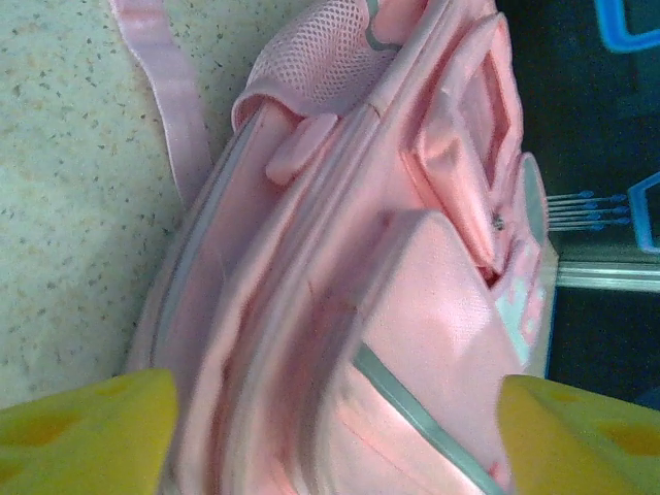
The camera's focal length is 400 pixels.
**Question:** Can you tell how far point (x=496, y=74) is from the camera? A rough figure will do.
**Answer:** 27 centimetres

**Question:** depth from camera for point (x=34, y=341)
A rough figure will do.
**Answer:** 16 centimetres

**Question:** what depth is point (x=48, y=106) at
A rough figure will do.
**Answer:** 17 centimetres

